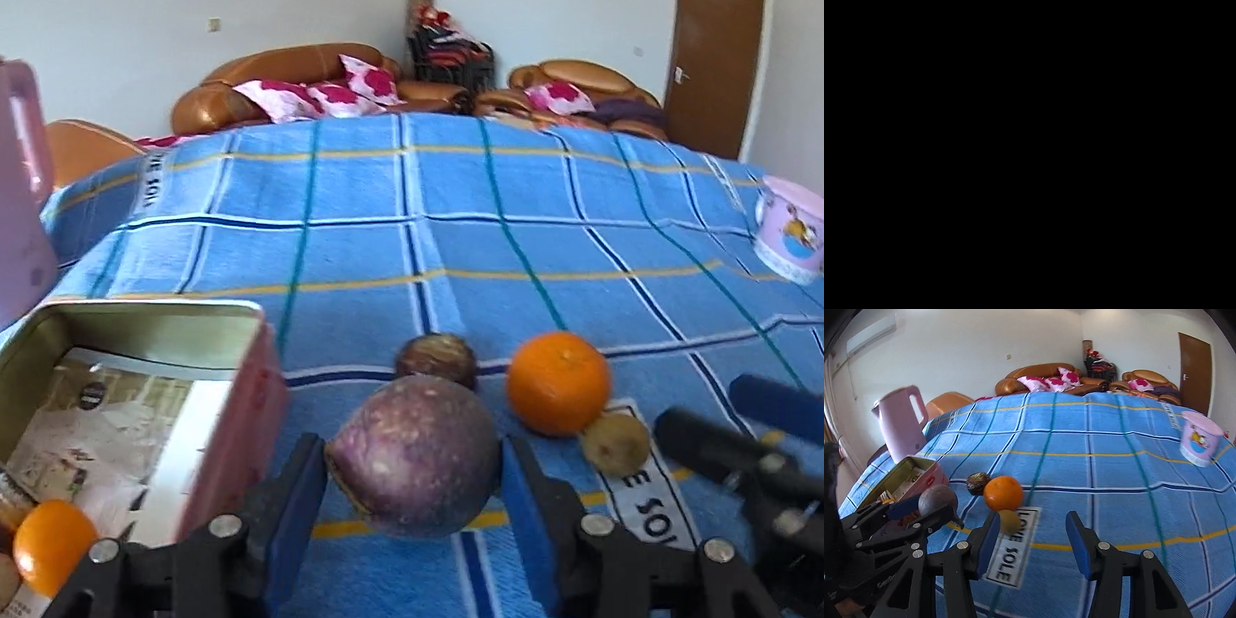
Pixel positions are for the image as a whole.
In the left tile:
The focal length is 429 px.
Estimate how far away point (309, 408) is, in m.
0.185
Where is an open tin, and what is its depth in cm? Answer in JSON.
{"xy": [159, 312], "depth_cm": 17.2}
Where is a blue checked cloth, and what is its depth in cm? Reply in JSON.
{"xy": [494, 249], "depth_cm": 29.4}
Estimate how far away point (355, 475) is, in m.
0.105
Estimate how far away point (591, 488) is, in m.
0.153
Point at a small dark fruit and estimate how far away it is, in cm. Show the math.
Pixel: (437, 358)
Edge pixels: (398, 351), (477, 365)
Apparent size = √((477 - 398)² + (365 - 351)²) = 80 px
Physical size ≈ 3.5 cm
Depth = focal length · physical size / apparent size = 429 · 3.5 / 80 = 18.8 cm
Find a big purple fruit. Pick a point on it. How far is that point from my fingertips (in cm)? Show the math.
Where the fingertips would meet: pixel (411, 446), depth ≈ 13.1 cm
Big purple fruit: pixel (415, 458), depth ≈ 10.1 cm
Ahead = object depth - fingertip depth = 10.1 - 13.1 = -3.0 cm
Right of the fingertips ≈ 0.1 cm
Down from the fingertips ≈ -0.5 cm
Total distance = √(ahead² + right² + down²) = √((-3.0)² + 0.1² + (-0.5)²) = 3.0 cm
